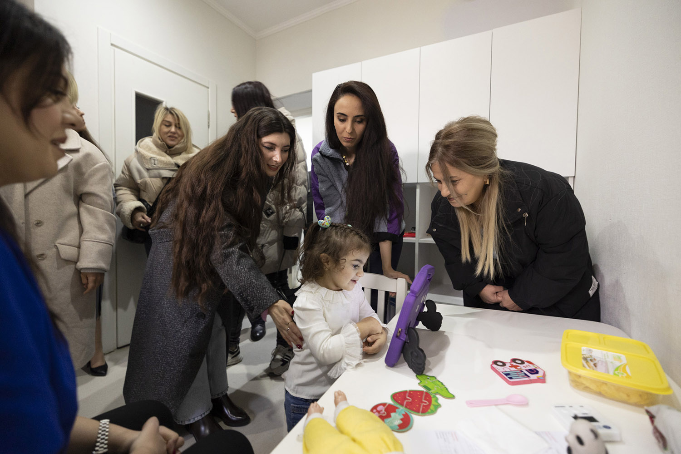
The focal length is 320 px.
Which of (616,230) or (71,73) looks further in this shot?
(616,230)

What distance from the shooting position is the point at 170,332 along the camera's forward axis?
114cm

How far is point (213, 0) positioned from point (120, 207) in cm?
209

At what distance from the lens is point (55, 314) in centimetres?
47

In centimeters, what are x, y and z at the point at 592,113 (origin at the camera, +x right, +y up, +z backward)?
(109, 49, -141)

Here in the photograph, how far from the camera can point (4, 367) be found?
338 mm

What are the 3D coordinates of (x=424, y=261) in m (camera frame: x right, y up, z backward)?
(0.60, -0.25, -2.30)

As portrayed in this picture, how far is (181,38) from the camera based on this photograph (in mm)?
2684

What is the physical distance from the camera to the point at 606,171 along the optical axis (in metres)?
1.23

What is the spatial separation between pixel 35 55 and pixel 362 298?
1.05 metres

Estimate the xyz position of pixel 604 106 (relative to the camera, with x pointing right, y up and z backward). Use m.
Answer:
(1.03, 0.47, -1.26)

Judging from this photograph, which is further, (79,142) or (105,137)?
(105,137)

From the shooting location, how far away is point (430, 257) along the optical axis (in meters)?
2.53

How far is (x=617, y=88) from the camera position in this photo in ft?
3.69

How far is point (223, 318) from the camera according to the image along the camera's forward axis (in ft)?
4.62

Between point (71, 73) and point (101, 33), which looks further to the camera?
point (101, 33)

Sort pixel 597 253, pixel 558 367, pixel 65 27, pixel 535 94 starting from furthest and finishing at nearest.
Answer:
pixel 535 94
pixel 597 253
pixel 558 367
pixel 65 27

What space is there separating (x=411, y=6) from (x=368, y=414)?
2.91 metres

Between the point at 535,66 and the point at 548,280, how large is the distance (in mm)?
1236

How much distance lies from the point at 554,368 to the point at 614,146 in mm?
853

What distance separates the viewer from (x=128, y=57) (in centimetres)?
229

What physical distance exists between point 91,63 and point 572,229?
2.81 meters

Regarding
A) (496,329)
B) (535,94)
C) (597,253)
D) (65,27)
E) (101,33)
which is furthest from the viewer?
(101,33)
